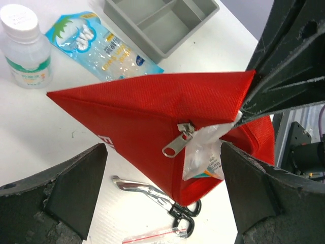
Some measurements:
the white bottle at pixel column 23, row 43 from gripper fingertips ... 0.17m
